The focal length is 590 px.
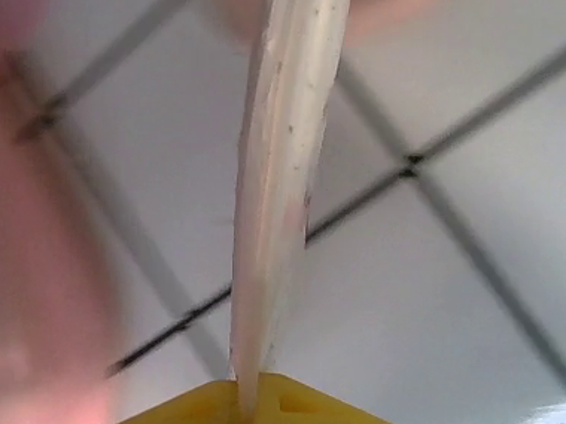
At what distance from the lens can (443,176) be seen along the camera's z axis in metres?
0.195

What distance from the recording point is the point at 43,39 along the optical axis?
23.0 centimetres

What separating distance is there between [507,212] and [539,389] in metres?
0.057

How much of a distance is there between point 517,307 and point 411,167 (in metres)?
0.055

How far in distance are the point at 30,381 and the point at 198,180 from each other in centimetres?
9.2

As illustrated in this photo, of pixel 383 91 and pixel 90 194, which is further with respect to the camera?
pixel 90 194

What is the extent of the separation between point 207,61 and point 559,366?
0.154 meters

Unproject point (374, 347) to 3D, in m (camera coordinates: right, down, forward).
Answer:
(0.031, 0.046, 0.206)

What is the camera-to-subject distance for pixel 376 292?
20.4 cm

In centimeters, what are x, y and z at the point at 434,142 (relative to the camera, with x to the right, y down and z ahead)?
(4.9, -2.3, 19.5)

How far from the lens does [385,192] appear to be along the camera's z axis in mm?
200

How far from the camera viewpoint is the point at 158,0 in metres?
0.215

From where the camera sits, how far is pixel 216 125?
0.213 meters

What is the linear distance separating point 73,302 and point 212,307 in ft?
0.170

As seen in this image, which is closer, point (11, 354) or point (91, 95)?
point (11, 354)

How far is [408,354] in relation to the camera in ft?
0.666

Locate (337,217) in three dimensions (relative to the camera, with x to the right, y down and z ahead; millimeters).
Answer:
(18, 2, 205)

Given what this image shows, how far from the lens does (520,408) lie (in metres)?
0.195

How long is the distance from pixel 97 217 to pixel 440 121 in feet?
0.439

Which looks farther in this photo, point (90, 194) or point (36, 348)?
point (90, 194)

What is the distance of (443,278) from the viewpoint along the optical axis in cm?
19.8
